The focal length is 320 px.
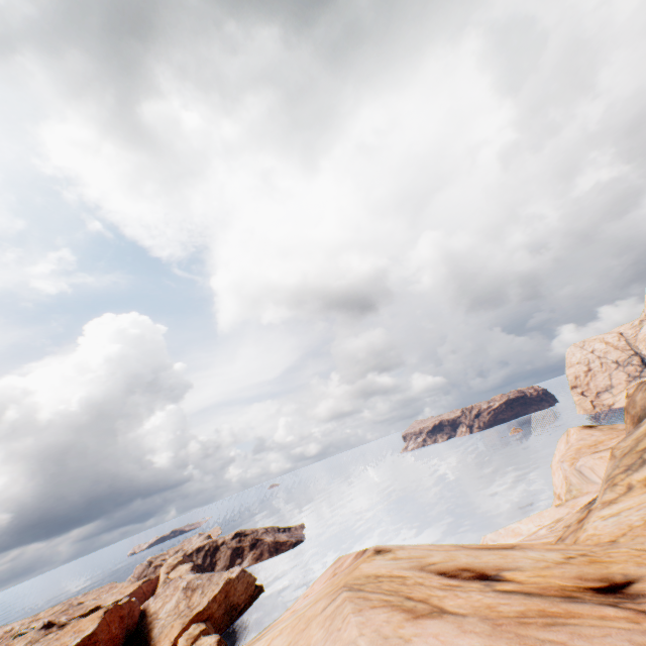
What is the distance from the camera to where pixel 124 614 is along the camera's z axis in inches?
2522

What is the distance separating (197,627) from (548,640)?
76.9 metres

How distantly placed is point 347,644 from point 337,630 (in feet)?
1.62

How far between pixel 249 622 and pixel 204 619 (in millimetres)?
8697

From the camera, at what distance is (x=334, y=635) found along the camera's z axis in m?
3.35

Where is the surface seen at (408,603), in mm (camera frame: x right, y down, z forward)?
(991, 3255, 3754)

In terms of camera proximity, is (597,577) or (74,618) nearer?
(597,577)

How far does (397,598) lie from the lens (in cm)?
393

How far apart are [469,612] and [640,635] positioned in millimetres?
1402

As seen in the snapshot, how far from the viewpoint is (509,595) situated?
12.9 feet

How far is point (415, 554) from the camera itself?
6.30 m

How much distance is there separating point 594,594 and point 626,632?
1177 millimetres

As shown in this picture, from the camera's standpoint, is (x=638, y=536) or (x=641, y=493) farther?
(x=641, y=493)

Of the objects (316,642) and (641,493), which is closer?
(316,642)

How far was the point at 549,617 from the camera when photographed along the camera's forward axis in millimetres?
3252

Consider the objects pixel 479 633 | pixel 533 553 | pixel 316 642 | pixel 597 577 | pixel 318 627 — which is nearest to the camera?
pixel 479 633

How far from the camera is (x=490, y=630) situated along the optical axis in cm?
301

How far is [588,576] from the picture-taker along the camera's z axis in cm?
449

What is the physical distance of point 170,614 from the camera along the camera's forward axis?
2621 inches

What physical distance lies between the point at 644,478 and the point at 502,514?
246 feet

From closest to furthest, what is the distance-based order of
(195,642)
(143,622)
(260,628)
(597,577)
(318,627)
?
(318,627)
(597,577)
(195,642)
(260,628)
(143,622)

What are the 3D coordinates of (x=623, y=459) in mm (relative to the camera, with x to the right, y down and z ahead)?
(9558, 4353, 10281)

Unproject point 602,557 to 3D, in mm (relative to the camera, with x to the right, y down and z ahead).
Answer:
(4705, 3956, 5445)
